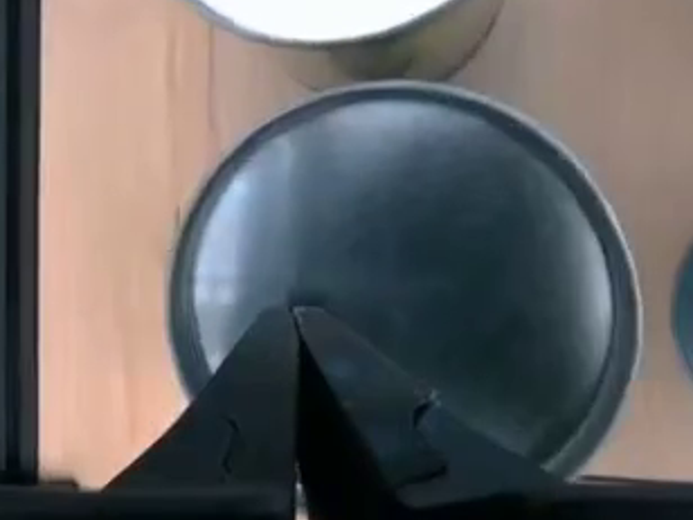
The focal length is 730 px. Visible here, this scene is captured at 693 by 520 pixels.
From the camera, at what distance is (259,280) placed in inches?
4.54

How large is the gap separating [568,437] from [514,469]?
0.052 meters

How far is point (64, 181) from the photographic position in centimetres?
25.9

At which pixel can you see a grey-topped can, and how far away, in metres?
(403, 284), 0.115 metres

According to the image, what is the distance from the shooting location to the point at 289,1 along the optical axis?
0.106 m

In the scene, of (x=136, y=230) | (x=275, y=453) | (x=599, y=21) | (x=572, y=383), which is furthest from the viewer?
(x=136, y=230)

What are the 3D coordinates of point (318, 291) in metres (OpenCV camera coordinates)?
(-0.005, 0.005, 0.115)

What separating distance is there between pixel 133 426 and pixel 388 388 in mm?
211

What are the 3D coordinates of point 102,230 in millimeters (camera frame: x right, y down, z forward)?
(-90, -11, 259)

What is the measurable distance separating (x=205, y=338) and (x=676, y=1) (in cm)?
15.2

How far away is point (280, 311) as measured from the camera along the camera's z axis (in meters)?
0.106

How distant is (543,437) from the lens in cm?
11.2

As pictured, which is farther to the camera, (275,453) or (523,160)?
(523,160)

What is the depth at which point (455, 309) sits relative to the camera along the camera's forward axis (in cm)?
11.4

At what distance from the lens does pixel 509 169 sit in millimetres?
116

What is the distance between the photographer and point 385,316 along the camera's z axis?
0.375 feet

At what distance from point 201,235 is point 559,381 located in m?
0.058

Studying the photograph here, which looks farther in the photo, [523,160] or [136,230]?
[136,230]

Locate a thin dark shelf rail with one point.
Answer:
[14,138]
